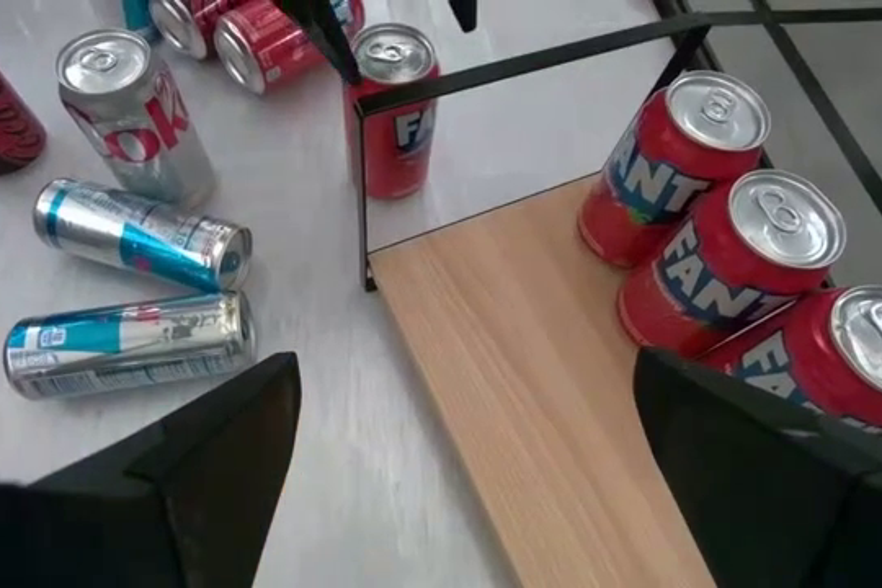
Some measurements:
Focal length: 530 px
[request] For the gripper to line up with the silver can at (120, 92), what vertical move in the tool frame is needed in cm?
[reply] A correction of 5.8 centimetres up.
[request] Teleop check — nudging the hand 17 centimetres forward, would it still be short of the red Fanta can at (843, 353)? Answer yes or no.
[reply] No.
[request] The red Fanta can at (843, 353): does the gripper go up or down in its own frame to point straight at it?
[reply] Go down.
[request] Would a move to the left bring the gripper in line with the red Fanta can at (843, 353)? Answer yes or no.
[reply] No.
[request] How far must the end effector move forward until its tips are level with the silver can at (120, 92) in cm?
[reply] 23.0 centimetres along the approach axis.
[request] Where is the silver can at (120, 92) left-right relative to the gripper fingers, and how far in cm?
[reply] About 18.0 centimetres left, I think.
